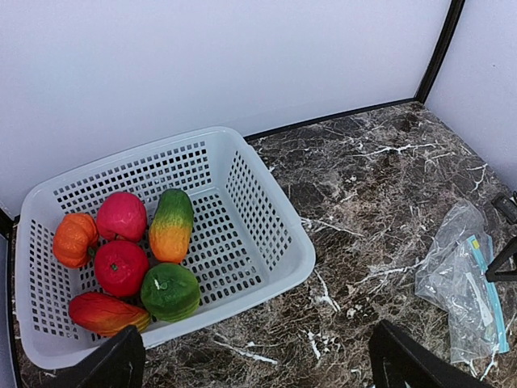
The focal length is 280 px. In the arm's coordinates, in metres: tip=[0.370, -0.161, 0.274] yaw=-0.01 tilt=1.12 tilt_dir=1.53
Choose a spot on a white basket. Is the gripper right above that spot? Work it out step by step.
White basket: at (252, 250)
Going straight down, the gripper lands at: (244, 375)
Error right in the picture ~ 0.010 m
Error up in the picture ~ 0.175 m
Picture right, in the arm's axes = (cos(yaw), sin(yaw)) = (cos(-0.01), sin(-0.01)) = (1.000, -0.010)
Picture up, in the arm's axes = (-sin(yaw), cos(yaw)) = (0.010, 1.000)
Move = error right * picture right + error up * picture up = 0.010 * (1.000, -0.010) + 0.175 * (0.010, 1.000) = (0.012, 0.175) m
Target = tip + move = (0.370, -0.161) + (0.012, 0.175) = (0.382, 0.014) m
Distance to move = sqrt(0.012**2 + 0.175**2) = 0.175 m
Lined up (within 0.02 m)? 0.175 >= 0.02, so no
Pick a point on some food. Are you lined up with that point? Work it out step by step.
Food: at (171, 226)
Going straight down, the gripper lands at: (244, 375)
Error right in the picture ~ -0.098 m
Error up in the picture ~ 0.177 m
Picture right, in the arm's axes = (cos(yaw), sin(yaw)) = (cos(-0.01), sin(-0.01)) = (1.000, -0.010)
Picture up, in the arm's axes = (-sin(yaw), cos(yaw)) = (0.010, 1.000)
Move = error right * picture right + error up * picture up = -0.098 * (1.000, -0.010) + 0.177 * (0.010, 1.000) = (-0.096, 0.178) m
Target = tip + move = (0.370, -0.161) + (-0.096, 0.178) = (0.274, 0.017) m
Distance to move = sqrt((-0.096)**2 + 0.178**2) = 0.202 m
Lined up (within 0.02 m)? 0.202 >= 0.02, so no
